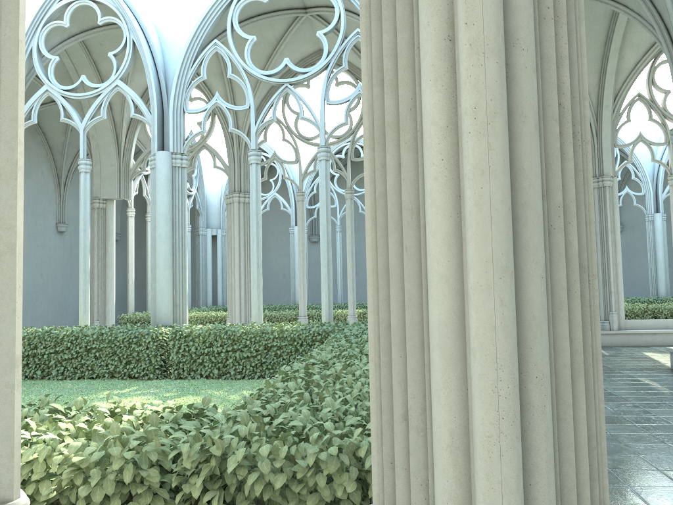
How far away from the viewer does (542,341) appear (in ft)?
5.24

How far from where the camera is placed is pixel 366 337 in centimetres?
681

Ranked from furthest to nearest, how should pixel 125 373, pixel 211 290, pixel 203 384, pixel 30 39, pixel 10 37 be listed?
pixel 211 290
pixel 30 39
pixel 125 373
pixel 203 384
pixel 10 37

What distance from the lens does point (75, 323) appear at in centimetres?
2182

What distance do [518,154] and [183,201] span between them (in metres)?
9.79

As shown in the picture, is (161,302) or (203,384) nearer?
(203,384)

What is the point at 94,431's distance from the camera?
2.57 metres

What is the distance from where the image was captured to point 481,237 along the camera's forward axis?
153 cm

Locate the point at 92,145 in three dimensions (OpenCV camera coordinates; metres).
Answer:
(-6.57, -2.87, 15.67)

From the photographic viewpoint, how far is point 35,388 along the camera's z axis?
892 cm

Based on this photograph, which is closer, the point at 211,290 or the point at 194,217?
the point at 211,290

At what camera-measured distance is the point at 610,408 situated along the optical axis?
696 centimetres

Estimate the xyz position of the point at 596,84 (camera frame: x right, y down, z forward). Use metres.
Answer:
(6.26, -4.04, 14.04)

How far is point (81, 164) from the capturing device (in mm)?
11036

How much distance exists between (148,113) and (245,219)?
4.88m

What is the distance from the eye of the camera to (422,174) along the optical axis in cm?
172

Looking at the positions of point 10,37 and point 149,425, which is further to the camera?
point 149,425

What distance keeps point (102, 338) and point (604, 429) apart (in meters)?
9.58

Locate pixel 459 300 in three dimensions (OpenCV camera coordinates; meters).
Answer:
(0.34, 0.13, 1.61)

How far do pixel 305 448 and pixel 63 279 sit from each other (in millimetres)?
21222

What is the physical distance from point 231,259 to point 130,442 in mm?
13077

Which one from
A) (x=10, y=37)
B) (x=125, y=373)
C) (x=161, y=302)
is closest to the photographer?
(x=10, y=37)

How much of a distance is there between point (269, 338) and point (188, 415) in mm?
6708
